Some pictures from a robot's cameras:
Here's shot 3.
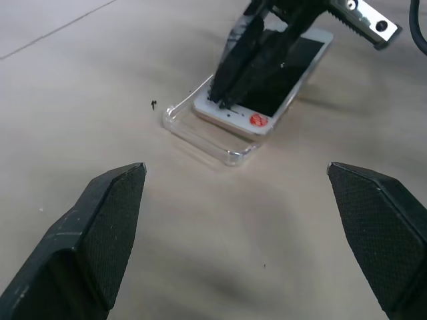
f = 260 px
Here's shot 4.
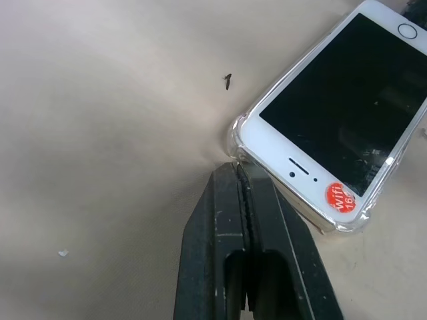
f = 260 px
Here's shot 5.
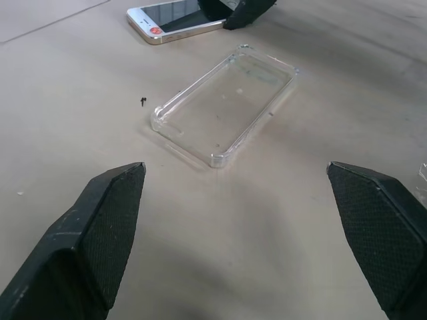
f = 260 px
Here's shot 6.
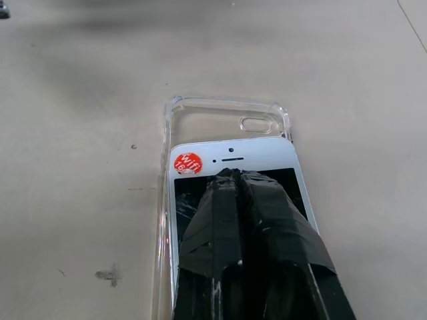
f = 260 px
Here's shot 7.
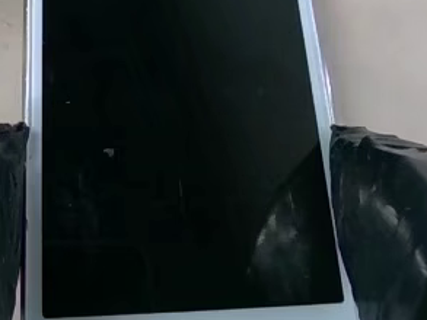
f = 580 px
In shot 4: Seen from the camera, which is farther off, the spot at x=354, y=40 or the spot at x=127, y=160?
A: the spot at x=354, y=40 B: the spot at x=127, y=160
A: the spot at x=354, y=40
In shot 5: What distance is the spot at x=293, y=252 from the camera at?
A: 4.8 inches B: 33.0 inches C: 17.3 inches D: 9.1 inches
A: 4.8 inches
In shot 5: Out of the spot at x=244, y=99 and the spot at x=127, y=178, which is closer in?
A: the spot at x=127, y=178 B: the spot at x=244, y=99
A: the spot at x=127, y=178
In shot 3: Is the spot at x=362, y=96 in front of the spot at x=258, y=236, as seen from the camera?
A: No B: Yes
A: No
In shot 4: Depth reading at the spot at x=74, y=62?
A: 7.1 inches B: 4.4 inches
B: 4.4 inches
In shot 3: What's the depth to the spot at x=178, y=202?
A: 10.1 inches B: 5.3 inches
B: 5.3 inches
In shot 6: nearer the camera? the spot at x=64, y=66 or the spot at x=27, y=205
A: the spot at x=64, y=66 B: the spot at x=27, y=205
B: the spot at x=27, y=205
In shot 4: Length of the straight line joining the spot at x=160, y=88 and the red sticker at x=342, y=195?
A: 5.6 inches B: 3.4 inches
B: 3.4 inches
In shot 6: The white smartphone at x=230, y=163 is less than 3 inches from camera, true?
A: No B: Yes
A: No
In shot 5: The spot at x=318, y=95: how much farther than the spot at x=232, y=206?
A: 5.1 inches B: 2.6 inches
B: 2.6 inches
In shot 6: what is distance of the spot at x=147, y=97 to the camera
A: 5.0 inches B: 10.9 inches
A: 5.0 inches
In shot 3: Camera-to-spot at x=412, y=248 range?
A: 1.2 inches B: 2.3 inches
B: 2.3 inches
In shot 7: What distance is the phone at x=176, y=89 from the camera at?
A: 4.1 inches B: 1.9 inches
A: 4.1 inches
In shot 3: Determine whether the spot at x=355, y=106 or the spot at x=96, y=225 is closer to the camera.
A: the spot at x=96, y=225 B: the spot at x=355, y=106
A: the spot at x=96, y=225
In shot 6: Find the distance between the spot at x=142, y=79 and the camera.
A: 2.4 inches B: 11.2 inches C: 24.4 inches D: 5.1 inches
D: 5.1 inches
